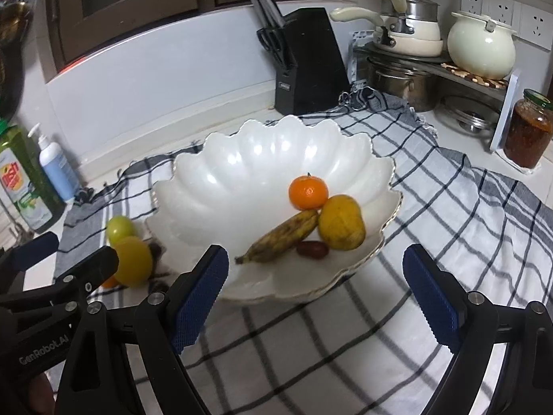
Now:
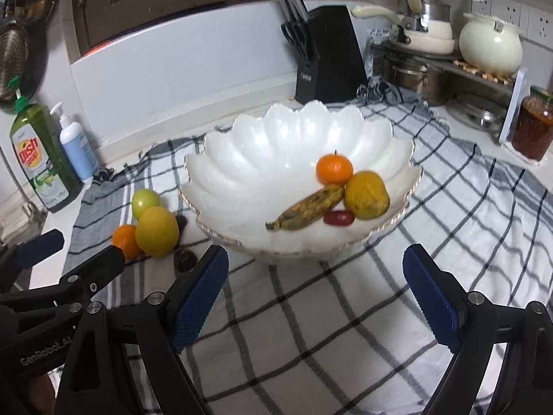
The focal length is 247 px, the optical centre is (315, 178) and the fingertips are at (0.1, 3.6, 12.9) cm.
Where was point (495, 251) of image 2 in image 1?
[482, 277]
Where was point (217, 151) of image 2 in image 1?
[188, 174]
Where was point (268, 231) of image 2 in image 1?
[237, 266]
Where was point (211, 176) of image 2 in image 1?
[180, 202]
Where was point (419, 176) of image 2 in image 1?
[399, 200]
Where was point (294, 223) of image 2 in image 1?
[264, 257]
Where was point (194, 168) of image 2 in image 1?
[163, 195]
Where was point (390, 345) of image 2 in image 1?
[363, 382]
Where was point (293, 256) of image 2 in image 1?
[257, 301]
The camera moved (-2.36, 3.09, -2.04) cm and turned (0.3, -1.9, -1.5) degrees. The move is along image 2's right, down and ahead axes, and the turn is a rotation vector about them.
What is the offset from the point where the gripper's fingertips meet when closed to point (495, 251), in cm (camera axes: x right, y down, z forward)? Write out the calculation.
In image 1: (482, 277)
Lens distortion: too large to triangulate
Estimated depth ≈ 23.2 cm
Right of the camera ≈ 22.0 cm
Down from the camera ≈ 8.9 cm
From the fingertips = (right, down, depth) - fingertips = (22.0, 8.9, 23.2) - (0.1, 3.6, 12.9) = (21.9, 5.3, 10.3) cm
Would the fingertips close on that exact spot? no
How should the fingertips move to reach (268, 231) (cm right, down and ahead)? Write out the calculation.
In image 1: (237, 266)
Lens distortion: too large to triangulate
Estimated depth ≈ 27.4 cm
Right of the camera ≈ -5.3 cm
Down from the camera ≈ 6.1 cm
From the fingertips = (right, down, depth) - fingertips = (-5.3, 6.1, 27.4) - (0.1, 3.6, 12.9) = (-5.4, 2.5, 14.5) cm
Would the fingertips close on that exact spot? no
